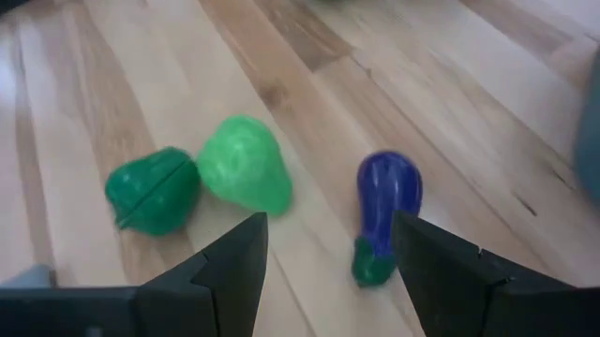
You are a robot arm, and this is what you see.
Operator: Measure the straight-line distance from the spot at x=326, y=274 to the dark green toy at x=151, y=190. A rough figure will do. Write numbers in words.
Robot: Four inches.
Operator: In the actual world, the spot at x=547, y=161 is how far from the purple eggplant at x=386, y=200? A rough figure will do. Write numbers in words.
Robot: Four inches.
Operator: Give me the range from the camera to the purple eggplant at x=386, y=200. A rough figure will do. Write numbers in words.
Robot: Six inches.
